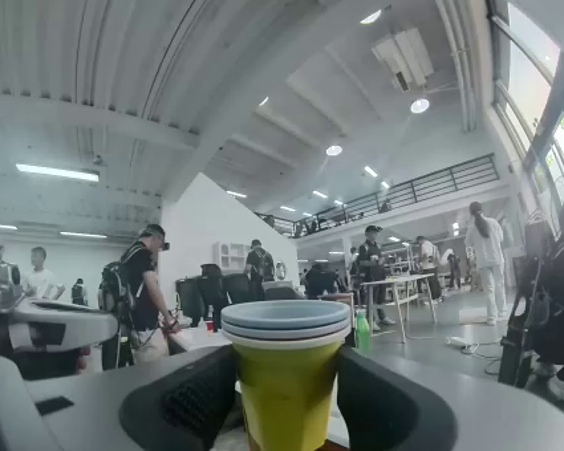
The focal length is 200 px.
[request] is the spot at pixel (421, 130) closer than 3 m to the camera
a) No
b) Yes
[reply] a
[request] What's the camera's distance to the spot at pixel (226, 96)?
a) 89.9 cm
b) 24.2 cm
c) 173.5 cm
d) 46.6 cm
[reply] c
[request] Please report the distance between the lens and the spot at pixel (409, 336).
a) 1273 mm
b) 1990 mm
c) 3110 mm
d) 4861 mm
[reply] b
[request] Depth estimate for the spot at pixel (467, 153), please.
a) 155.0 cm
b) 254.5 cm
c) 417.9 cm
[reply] c
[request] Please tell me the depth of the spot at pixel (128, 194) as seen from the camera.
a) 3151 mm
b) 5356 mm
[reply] a
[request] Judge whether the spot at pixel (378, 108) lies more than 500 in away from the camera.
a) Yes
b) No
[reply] b
